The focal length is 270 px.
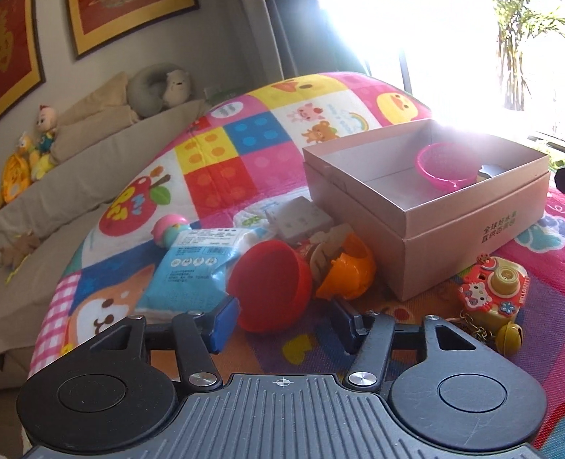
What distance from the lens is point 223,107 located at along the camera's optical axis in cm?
55.5

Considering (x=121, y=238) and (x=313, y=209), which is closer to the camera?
(x=313, y=209)

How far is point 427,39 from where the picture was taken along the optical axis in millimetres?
1765

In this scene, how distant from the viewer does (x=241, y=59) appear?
3.473 feet

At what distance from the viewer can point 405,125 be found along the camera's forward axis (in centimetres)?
31.9

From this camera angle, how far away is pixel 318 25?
1.021 meters

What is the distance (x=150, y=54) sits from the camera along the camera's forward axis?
1.043 m

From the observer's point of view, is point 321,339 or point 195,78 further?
point 195,78

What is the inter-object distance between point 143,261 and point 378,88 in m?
0.623

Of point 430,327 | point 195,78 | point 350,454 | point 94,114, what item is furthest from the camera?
point 195,78

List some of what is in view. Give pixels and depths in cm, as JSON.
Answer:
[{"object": "grey card", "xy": [299, 220], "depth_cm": 26.7}, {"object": "blue packet", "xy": [193, 270], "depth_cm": 19.2}, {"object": "orange toy", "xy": [349, 270], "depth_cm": 16.3}, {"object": "mushroom toy", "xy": [168, 229], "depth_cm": 30.9}, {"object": "pink cardboard box", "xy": [458, 228], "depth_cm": 14.9}, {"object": "red bowl", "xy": [270, 281], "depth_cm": 17.5}]

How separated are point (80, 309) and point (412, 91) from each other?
3.092 metres

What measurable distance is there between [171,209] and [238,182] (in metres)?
0.113

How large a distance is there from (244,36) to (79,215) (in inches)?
41.75

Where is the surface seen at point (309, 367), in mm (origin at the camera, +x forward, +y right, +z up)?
(147, 16, -83)

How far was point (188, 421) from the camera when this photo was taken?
44 millimetres

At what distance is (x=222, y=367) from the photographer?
0.528 feet

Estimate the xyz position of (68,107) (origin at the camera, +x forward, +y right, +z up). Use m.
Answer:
(0.987, -1.128, 0.655)
